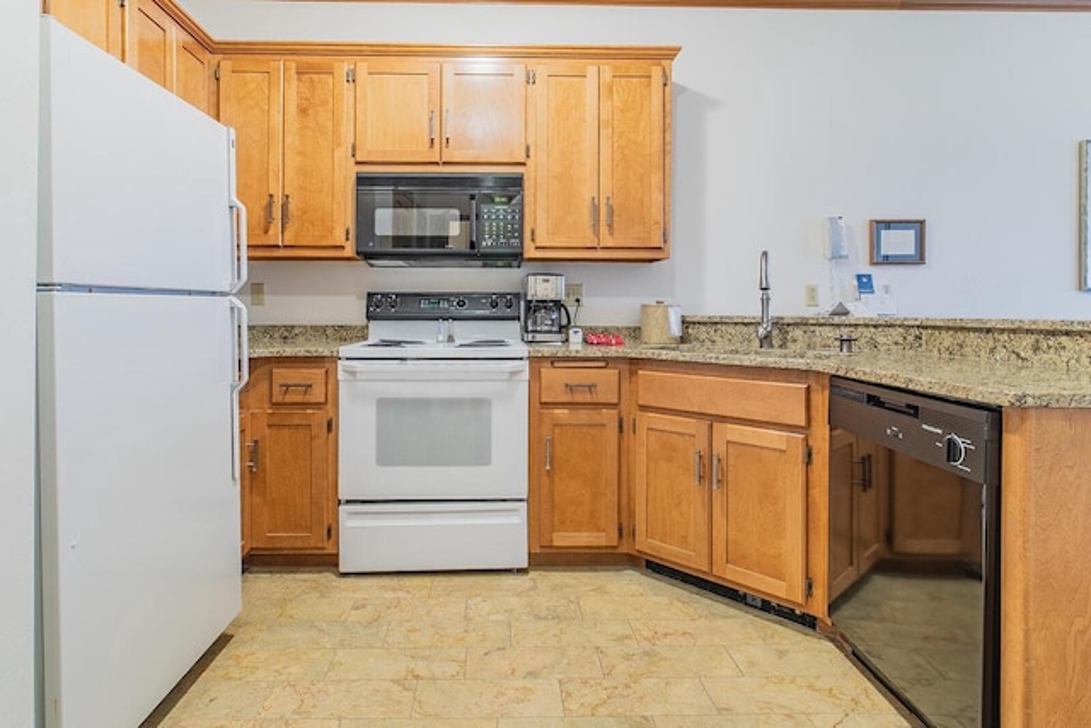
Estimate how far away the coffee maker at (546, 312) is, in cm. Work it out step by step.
Endpoints: (546, 272), (546, 343)
True span ≈ 33.2 cm
Apparent span = 343 - 272 = 71 px
Focal length ≈ 680 px
Depth = focal length × true span / apparent span = 680 × 33.2 / 71 = 318.0 cm
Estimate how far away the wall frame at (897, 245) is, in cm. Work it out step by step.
Endpoints: (869, 242), (925, 242)
True span ≈ 27.4 cm
Apparent span = 925 - 869 = 56 px
Depth = focal length × true span / apparent span = 680 × 27.4 / 56 = 332.7 cm
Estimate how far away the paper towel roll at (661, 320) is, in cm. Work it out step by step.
Endpoints: (660, 301), (660, 345)
True span ≈ 21.1 cm
Apparent span = 345 - 301 = 44 px
Depth = focal length × true span / apparent span = 680 × 21.1 / 44 = 326.1 cm
